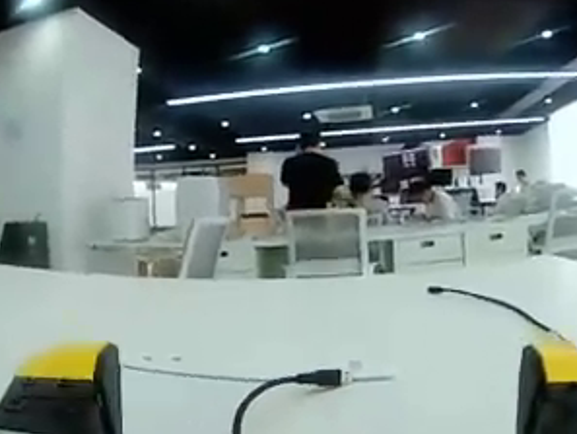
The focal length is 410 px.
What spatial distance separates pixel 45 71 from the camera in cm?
256.2

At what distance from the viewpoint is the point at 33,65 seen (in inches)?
101.71

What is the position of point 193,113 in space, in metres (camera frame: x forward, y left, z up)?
(5.573, 1.362, 1.423)

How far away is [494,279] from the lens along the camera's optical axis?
0.766m

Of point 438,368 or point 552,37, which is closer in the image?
point 438,368

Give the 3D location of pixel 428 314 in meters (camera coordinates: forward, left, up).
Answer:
(0.594, -0.210, -0.155)

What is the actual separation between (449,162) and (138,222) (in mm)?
4771

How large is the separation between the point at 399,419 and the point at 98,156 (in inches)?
123.20

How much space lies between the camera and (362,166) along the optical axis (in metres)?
5.675

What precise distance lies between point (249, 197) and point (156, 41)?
7.449ft

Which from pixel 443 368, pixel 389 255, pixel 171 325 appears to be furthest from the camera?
pixel 389 255

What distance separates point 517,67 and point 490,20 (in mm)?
1553

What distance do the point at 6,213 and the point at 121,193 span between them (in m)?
1.003

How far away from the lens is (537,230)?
88.49 inches

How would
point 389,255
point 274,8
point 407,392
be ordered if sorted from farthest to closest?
point 274,8 > point 389,255 > point 407,392

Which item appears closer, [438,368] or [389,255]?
[438,368]

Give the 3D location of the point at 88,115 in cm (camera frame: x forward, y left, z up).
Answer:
(280.3, 154.1, 71.4)

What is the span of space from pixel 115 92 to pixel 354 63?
3117 millimetres

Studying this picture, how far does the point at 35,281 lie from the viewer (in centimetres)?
100.0

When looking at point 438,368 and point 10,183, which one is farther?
point 10,183

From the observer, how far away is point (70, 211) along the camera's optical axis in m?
2.613

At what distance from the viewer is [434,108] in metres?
5.434

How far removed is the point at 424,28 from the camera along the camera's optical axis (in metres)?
4.037
